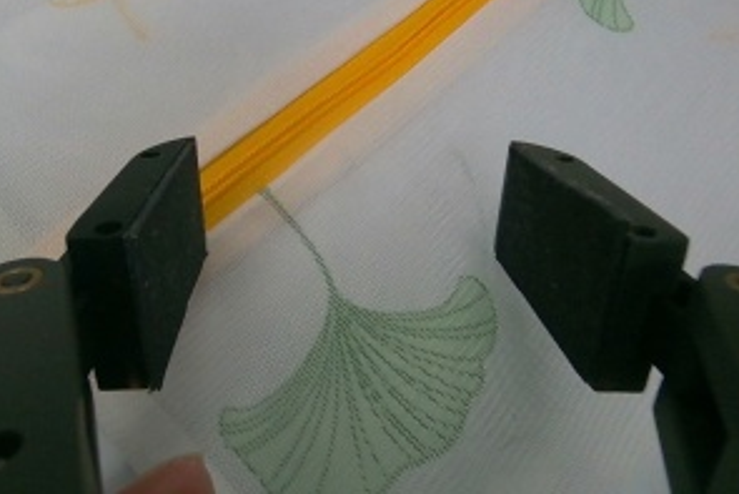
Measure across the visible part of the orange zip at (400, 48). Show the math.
Actual size ≈ 1.2 cm
Edge pixels: (387, 31), (415, 67)
Size in pixels = √((415 − 387)² + (67 − 31)²) = 46 px
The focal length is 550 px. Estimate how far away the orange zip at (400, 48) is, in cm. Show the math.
Depth = focal length × actual size / size in pixels = 550 × 1.2 / 46 = 14.3 cm
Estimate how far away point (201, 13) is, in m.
0.136
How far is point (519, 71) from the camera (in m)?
0.135
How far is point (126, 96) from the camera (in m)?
0.127
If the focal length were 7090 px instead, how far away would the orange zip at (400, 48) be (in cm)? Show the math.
Depth = focal length × actual size / size in pixels = 7090 × 1.2 / 46 = 185.0 cm
